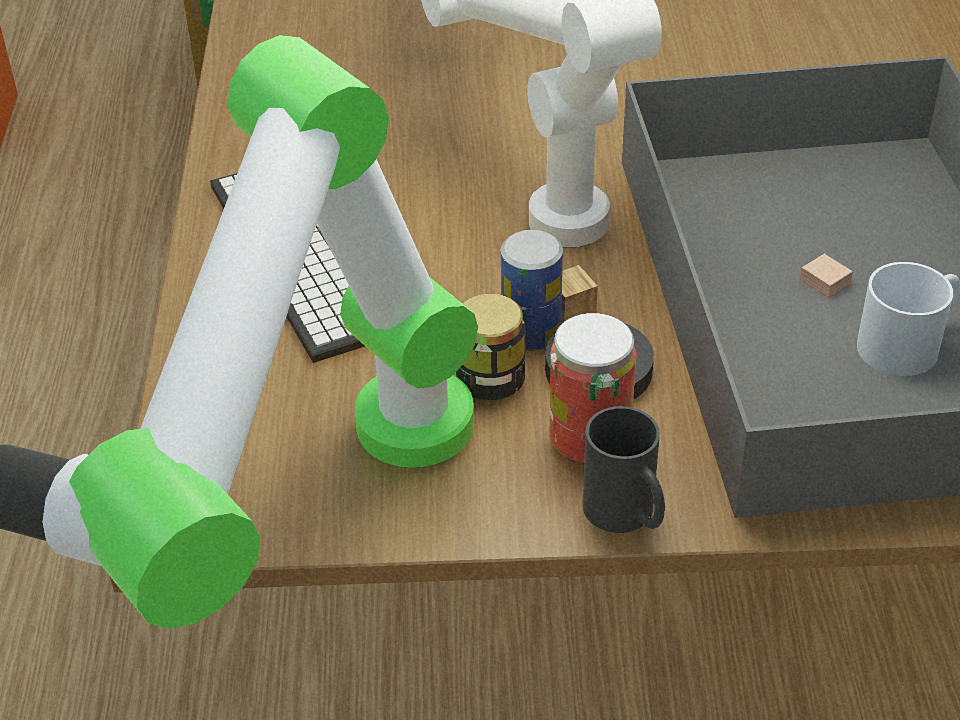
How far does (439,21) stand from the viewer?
1784 mm

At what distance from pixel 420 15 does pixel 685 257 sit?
0.773 m

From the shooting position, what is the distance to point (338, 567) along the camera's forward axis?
4.931ft

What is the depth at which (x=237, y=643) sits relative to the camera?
7.290 feet

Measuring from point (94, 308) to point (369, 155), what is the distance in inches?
61.88

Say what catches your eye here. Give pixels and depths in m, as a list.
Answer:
- mug [900,331]: 1.639 m
- can [534,282]: 1.652 m

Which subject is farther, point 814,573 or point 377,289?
point 814,573

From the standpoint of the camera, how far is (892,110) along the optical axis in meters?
1.966

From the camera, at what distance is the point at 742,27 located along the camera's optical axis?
2.212 m

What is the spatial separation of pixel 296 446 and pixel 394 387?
0.454ft

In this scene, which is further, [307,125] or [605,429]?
[605,429]

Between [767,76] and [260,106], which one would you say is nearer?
[260,106]

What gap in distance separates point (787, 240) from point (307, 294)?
56.8 cm

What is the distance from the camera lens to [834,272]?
177.7cm

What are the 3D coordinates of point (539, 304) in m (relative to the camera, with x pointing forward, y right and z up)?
(1.673, 0.063, 0.059)

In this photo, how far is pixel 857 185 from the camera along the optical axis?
1930 mm

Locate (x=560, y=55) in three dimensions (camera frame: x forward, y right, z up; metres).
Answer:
(2.166, 0.111, 0.420)

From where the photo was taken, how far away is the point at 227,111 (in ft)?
6.815
